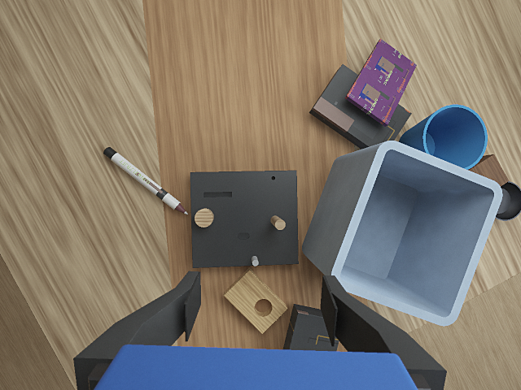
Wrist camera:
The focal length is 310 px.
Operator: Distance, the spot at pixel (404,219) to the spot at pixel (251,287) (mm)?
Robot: 222
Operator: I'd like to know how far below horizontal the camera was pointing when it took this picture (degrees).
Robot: 86
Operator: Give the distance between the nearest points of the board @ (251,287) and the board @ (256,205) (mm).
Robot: 6
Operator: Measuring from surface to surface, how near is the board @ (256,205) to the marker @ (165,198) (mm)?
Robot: 5
